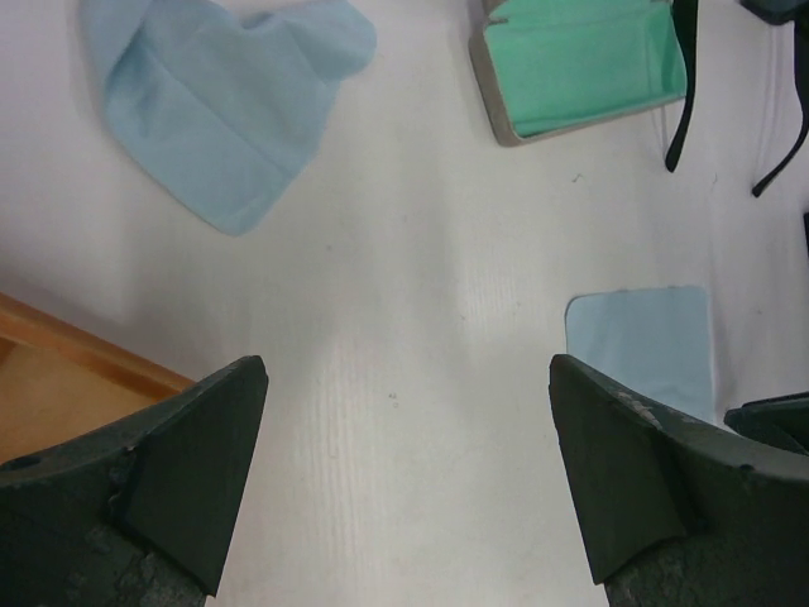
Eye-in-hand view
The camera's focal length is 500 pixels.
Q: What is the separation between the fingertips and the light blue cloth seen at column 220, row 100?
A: 14.2 centimeters
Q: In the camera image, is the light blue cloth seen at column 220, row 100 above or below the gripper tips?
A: above
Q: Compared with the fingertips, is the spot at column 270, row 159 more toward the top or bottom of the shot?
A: top
